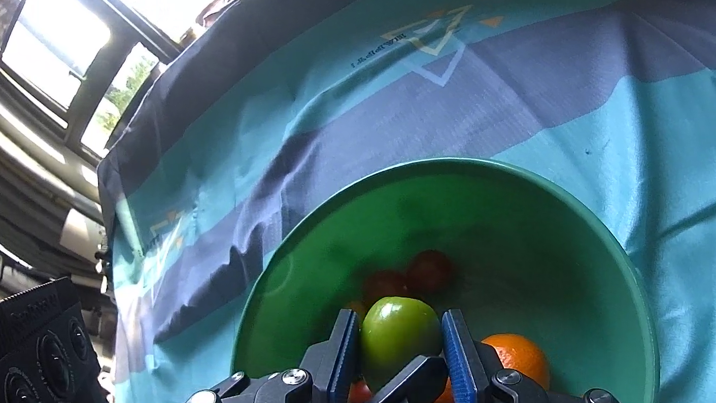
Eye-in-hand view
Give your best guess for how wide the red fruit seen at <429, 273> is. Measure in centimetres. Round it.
3 cm
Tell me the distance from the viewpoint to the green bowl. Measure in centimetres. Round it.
16 cm
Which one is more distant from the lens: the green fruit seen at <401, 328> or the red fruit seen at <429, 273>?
the red fruit
